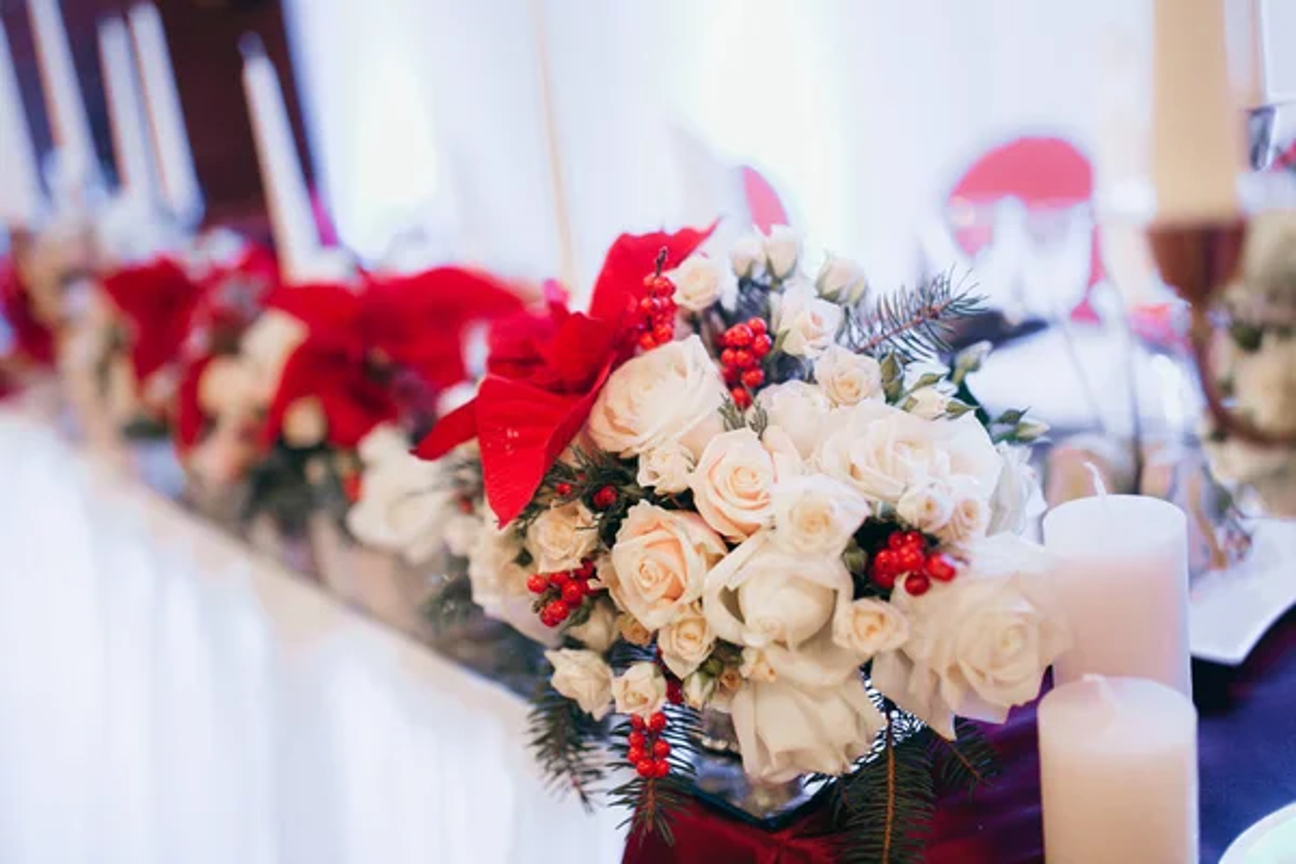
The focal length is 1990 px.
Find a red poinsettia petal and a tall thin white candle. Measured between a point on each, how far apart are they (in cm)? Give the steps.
Red poinsettia petal: pixel (638, 266), depth ≈ 100.9 cm
Tall thin white candle: pixel (279, 167), depth ≈ 179.0 cm
Difference in the image plane ≈ 36.1 cm
Depth difference = 179.0 − 100.9 = 78.1 cm
Straight-line distance = √(difference in the image plane² + depth difference²) = √(36.1² + 78.1²) = 86.0 cm
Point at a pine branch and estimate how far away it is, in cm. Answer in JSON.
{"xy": [914, 318], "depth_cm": 94.9}
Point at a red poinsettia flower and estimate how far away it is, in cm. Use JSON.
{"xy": [554, 372], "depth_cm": 96.7}
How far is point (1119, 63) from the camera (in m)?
2.32
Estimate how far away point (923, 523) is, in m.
0.87
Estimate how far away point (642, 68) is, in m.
2.42
